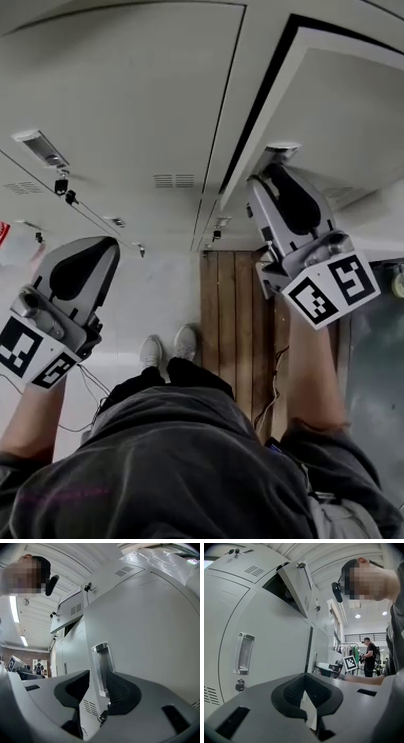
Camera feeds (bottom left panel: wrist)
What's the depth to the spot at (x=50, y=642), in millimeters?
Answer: 3167mm
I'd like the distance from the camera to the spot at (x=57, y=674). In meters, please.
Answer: 0.447m
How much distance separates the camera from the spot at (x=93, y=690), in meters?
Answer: 0.153m
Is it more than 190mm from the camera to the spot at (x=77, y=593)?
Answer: Yes
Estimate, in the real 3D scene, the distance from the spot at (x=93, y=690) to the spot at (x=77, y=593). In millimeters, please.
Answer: 571mm
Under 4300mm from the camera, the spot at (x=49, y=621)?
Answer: Yes
